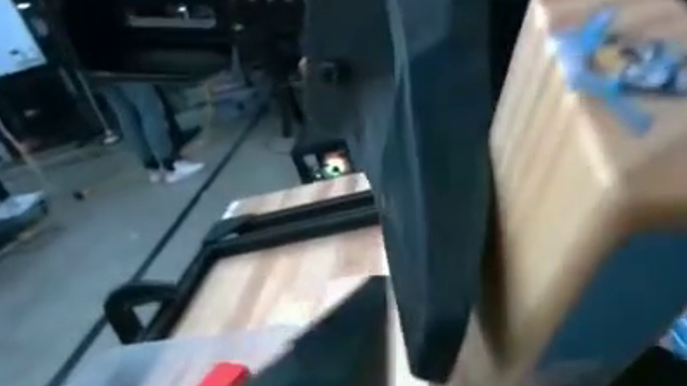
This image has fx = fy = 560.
Going by depth from the camera, is the spot at <355, 57> the nearer one relative to the spot at <66, 329>? yes
The spot at <592, 180> is how far from the spot at <66, 329> in cm? A rough figure will do. Leave out the unit. 300
In three-dimensional space, how far apart are the spot at <578, 328> and the spot at <142, 9> in cm? A rough figure will do. Leave out the unit. 12
Depth of the spot at <480, 40> from the viewer in cm? A rough figure will do. Leave out the unit. 8
Along the viewing direction, how far away is the spot at <142, 9> in cm? A rough figure will do. Leave out the unit. 14
